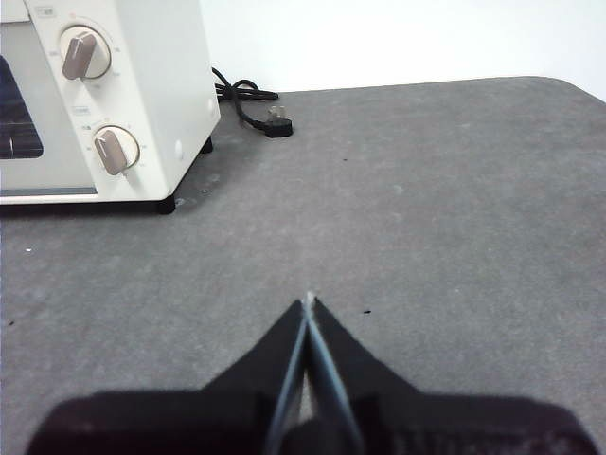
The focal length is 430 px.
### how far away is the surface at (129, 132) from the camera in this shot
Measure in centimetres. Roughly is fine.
Roughly 34 centimetres.

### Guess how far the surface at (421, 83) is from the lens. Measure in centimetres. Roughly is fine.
About 72 centimetres from the camera.

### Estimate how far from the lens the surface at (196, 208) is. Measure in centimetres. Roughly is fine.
42 centimetres from the camera.

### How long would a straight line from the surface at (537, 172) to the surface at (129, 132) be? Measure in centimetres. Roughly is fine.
Roughly 39 centimetres in a straight line.

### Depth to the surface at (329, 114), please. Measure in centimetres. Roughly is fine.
Depth: 62 centimetres.

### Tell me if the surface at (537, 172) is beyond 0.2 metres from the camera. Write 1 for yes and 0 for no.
1

